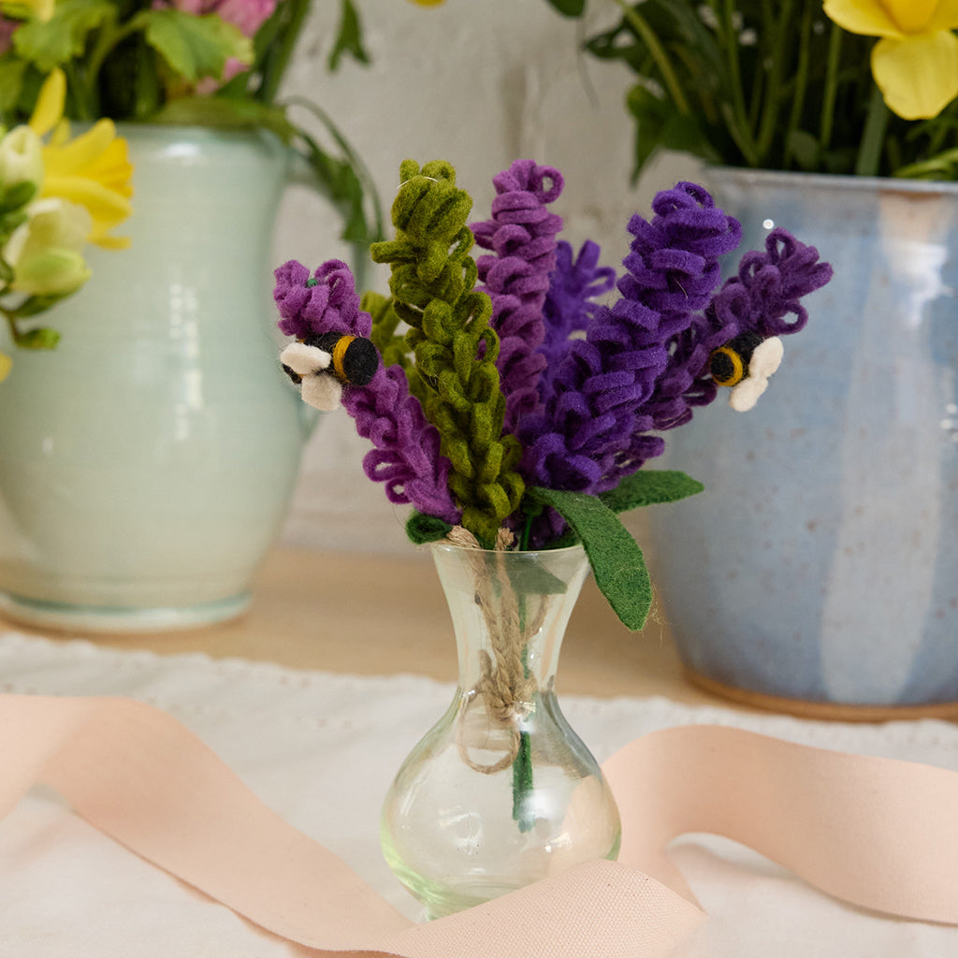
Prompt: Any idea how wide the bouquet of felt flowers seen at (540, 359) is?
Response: 14.4 cm

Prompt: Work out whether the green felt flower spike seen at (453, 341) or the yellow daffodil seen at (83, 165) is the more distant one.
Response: the yellow daffodil

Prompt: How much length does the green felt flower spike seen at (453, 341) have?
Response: 10.8 cm

